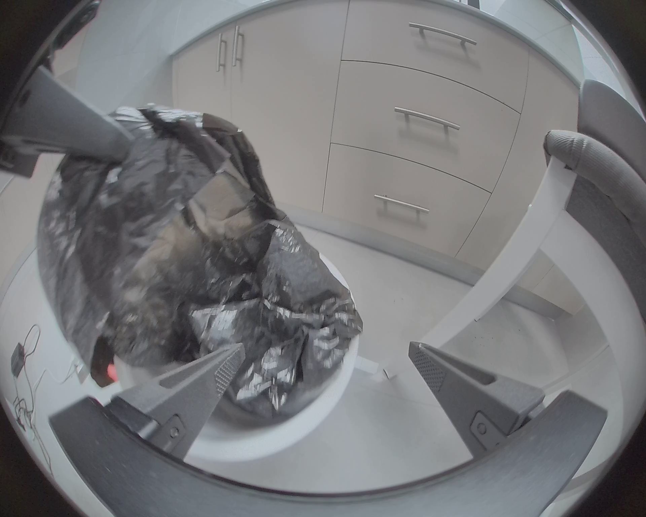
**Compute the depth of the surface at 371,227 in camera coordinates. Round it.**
54 centimetres

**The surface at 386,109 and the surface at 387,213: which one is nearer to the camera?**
the surface at 386,109

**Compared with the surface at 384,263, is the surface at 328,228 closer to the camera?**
no

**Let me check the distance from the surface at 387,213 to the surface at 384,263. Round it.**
18 centimetres

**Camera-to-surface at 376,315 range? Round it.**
43 centimetres

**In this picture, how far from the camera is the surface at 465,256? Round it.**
45 centimetres

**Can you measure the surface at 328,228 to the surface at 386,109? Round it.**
45 centimetres

